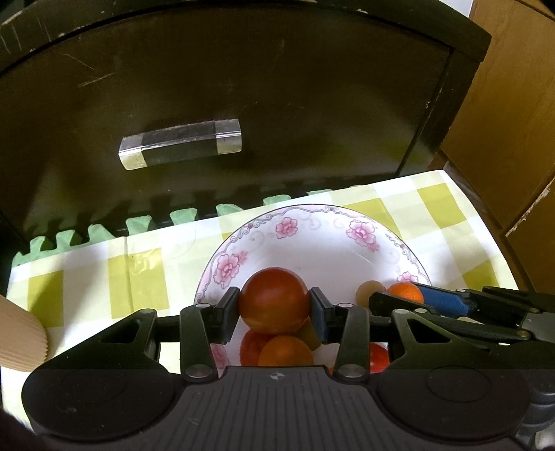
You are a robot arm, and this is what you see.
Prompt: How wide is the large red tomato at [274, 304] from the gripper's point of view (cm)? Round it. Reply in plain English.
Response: A gripper closing on the large red tomato at [274, 304] needs an opening of about 4cm.

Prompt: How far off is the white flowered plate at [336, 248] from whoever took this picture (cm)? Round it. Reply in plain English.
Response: From the lens, the white flowered plate at [336, 248] is about 22cm away.

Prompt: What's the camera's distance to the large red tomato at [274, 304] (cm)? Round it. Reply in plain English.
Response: From the viewpoint of this photo, the large red tomato at [274, 304] is 13cm away.

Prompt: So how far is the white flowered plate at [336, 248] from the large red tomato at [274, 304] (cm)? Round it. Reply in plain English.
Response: Measured in 3D, the distance from the white flowered plate at [336, 248] to the large red tomato at [274, 304] is 11cm.

